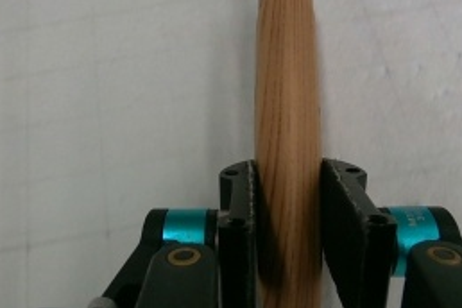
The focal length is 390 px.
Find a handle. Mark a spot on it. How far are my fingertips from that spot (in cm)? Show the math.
Where the fingertips would meet: at (279, 201), depth ~ 11.2 cm
Handle: at (287, 144), depth ~ 9.2 cm
Forward = object depth - fingertip depth = 9.2 - 11.2 = -2.0 cm
Right of the fingertips ~ 0.0 cm
Down from the fingertips ~ -1.5 cm
Straight-line distance = sqrt(forward**2 + right**2 + down**2) = sqrt((-2.0)**2 + 0.0**2 + (-1.5)**2) = 2.5 cm
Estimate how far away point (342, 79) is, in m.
0.127
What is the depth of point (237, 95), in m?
0.126
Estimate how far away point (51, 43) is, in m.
0.137
